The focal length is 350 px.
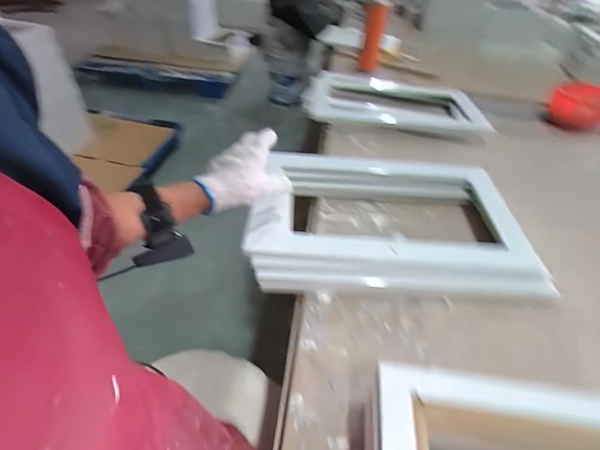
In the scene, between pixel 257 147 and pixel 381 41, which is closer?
pixel 257 147

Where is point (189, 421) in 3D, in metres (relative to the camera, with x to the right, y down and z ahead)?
(-0.112, 0.200, 0.358)

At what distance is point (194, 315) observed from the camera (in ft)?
4.868

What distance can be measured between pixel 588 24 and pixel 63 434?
2088 millimetres

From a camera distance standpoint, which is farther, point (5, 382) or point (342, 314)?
point (342, 314)

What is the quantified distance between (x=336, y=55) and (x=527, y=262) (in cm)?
110.4

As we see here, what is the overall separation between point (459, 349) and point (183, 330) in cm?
124.4

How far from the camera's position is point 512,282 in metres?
0.496

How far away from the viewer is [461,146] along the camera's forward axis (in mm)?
827

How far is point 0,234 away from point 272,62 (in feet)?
8.586

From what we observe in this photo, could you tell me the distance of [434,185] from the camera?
657mm

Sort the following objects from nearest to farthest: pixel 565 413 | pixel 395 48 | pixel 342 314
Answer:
1. pixel 565 413
2. pixel 342 314
3. pixel 395 48

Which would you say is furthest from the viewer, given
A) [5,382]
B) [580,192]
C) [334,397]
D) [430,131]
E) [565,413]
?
[430,131]

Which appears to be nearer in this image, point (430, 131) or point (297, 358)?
point (297, 358)

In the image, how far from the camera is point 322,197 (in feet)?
2.146

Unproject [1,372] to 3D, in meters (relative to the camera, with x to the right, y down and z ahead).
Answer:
(-0.109, 0.054, 0.129)

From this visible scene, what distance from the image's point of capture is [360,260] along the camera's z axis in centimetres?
49.1

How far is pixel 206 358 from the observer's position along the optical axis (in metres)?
0.585

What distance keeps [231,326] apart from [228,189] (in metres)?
1.136

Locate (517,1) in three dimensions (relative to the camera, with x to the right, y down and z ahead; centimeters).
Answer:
(99.6, -102.2, 161.3)

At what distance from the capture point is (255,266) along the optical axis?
1.597ft

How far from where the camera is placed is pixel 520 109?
105.1 centimetres

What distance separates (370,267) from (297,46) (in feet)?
6.892
